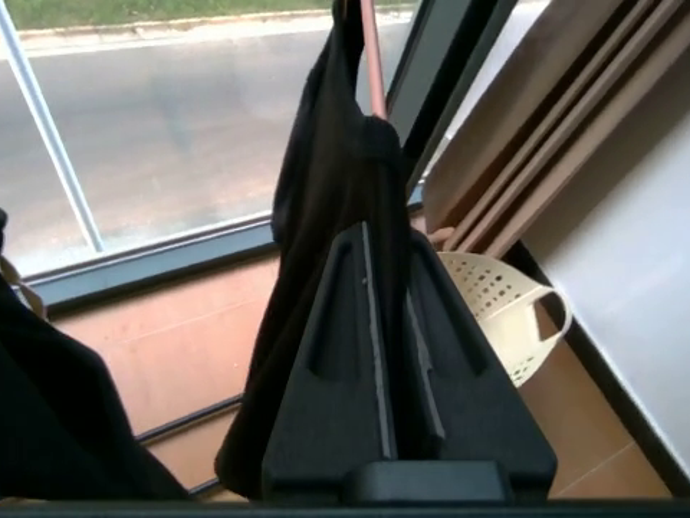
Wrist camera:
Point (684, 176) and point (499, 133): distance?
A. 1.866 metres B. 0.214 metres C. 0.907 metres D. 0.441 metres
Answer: D. 0.441 metres
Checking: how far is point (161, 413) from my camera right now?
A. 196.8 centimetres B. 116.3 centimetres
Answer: B. 116.3 centimetres
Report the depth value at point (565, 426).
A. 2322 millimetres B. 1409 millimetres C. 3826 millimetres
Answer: B. 1409 millimetres
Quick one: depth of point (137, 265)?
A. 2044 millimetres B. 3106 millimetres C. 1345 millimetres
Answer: C. 1345 millimetres
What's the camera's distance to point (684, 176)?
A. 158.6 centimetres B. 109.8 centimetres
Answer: B. 109.8 centimetres
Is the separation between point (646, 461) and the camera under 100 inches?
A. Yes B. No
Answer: A. Yes
